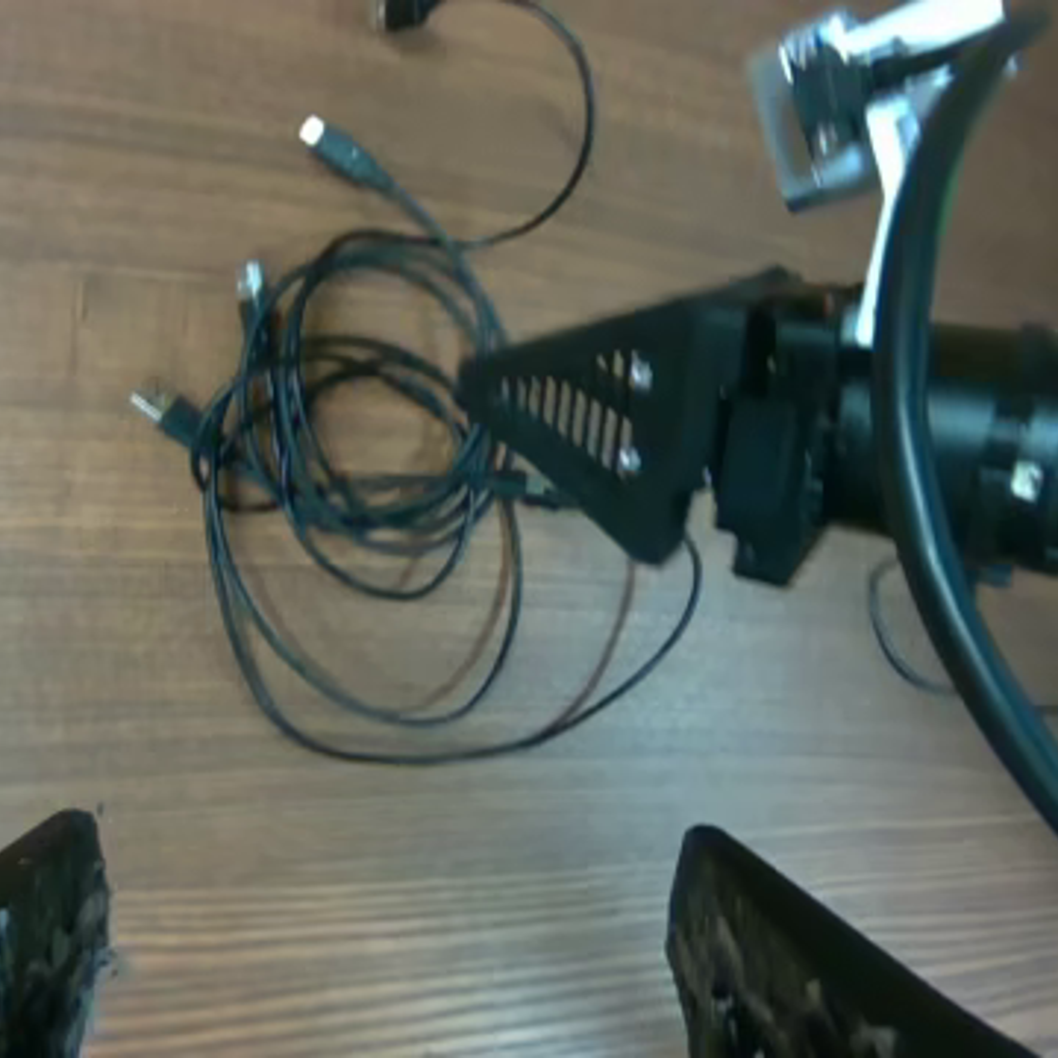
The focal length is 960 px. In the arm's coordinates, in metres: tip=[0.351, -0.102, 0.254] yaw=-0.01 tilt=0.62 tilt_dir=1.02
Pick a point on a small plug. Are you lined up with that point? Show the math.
Small plug: at (330, 145)
Spot straight below the gripper: (139, 667)
Error right in the image: about 0.066 m
Error up in the image: about 0.204 m
Image right, in the arm's axes = (cos(yaw), sin(yaw)) = (cos(-0.01), sin(-0.01)) = (1.000, -0.010)
Image up, in the arm's axes = (-sin(yaw), cos(yaw)) = (0.010, 1.000)
Move = error right * image right + error up * image up = 0.066 * (1.000, -0.010) + 0.204 * (0.010, 1.000) = (0.068, 0.203) m
New position = tip + move = (0.351, -0.102) + (0.068, 0.203) = (0.419, 0.101) m
Length of the move = sqrt(0.068^2 + 0.203^2) = 0.214 m
Lined up (within 0.02 m)? 0.214 >= 0.02, so no
